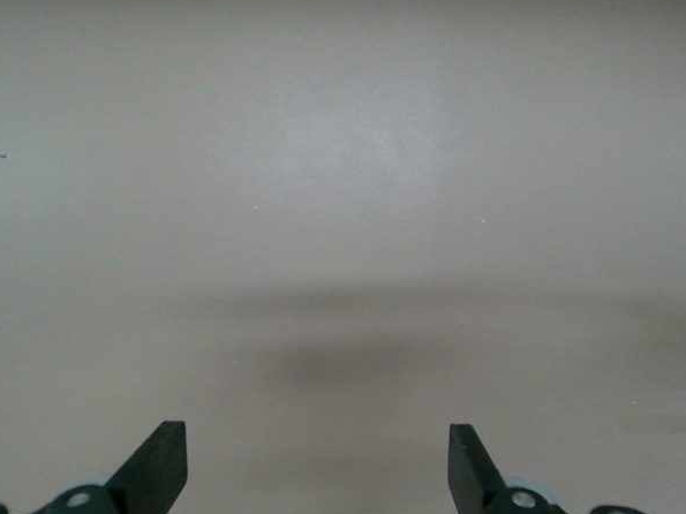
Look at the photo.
The distance from the camera to the spot at column 654, row 169 is 527 mm.
Relative to the camera, the spot at column 393, row 12 sits at a depth of 513 mm.
From the lens, the spot at column 611, row 271 is about 542 mm away.
From where the picture was taken, the spot at column 645, row 204 is about 532 mm away.
The z-distance from the camera to the spot at column 300, row 16 is 515 mm.
The camera depth at the spot at column 239, row 505 is 586 mm.
